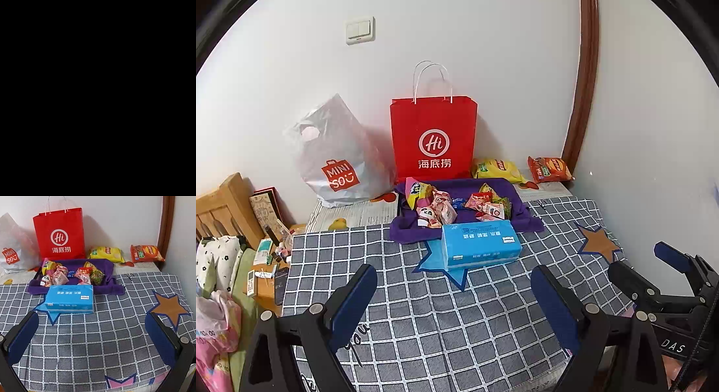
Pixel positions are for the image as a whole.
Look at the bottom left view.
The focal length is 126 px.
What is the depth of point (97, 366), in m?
0.265
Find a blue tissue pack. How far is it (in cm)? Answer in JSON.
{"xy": [70, 299], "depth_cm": 38.1}
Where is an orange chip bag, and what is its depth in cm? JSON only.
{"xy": [146, 253], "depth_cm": 64.1}
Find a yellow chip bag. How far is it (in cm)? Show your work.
Location: (106, 253)
Edge pixels: (90, 250), (122, 256)
Span in pixels = √((122 − 90)² + (256 − 250)²) = 33 px
True span ≈ 17.2 cm
Depth = focal length × true span / span in pixels = 126 × 17.2 / 33 = 65.7 cm
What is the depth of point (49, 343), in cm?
30.8
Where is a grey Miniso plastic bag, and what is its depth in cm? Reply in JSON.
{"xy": [8, 247], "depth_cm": 50.1}
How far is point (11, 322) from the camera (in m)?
0.361
